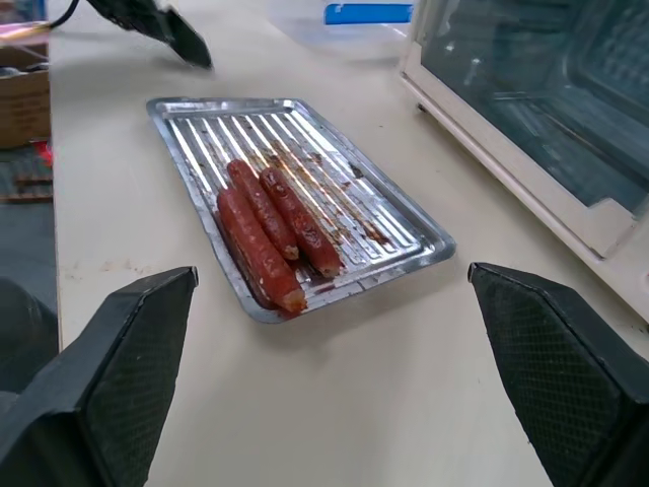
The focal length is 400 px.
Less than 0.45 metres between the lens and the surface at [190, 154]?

Yes

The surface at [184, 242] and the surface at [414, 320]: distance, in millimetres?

141

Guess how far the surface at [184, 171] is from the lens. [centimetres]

25.5

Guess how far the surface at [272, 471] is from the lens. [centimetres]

16.1

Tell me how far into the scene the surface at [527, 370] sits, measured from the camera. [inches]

3.0

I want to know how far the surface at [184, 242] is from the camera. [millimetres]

237

